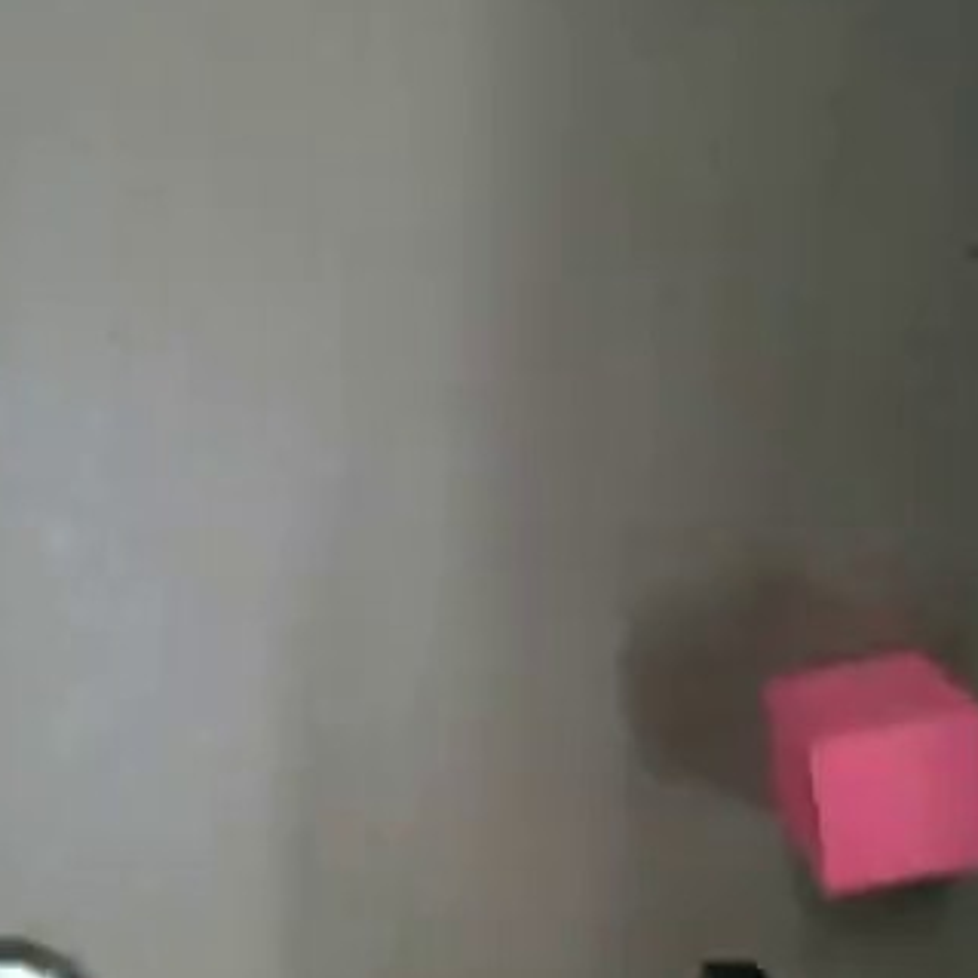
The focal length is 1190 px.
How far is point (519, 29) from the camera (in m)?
0.396
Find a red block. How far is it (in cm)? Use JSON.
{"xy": [881, 746], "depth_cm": 40.5}
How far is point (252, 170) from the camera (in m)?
0.408
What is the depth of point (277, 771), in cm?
47.2
